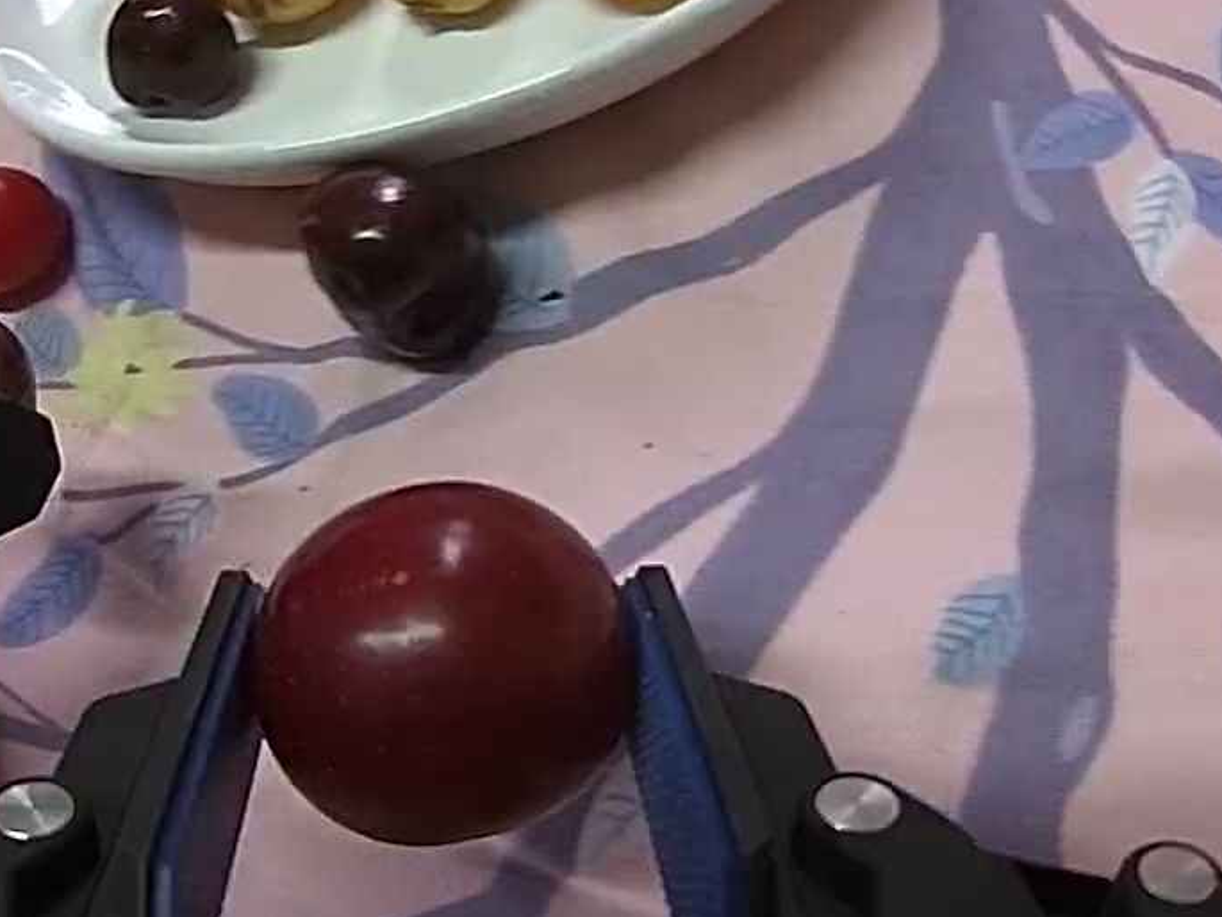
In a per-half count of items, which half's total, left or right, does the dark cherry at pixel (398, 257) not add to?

Right

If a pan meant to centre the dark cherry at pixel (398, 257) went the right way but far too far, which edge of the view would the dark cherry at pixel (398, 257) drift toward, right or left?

Right

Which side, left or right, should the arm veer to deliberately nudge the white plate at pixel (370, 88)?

Left

